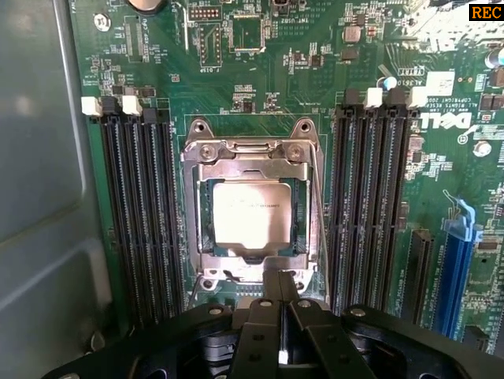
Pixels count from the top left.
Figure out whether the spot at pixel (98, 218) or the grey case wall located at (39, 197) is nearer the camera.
The grey case wall located at (39, 197).
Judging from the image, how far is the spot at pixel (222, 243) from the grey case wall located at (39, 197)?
9.1 cm.
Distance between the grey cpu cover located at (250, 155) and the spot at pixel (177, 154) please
4.0 cm.
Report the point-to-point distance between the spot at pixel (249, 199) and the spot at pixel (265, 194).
0.9 cm.
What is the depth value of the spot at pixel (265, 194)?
16.5 cm.
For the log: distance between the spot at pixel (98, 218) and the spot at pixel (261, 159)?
10.3 cm.
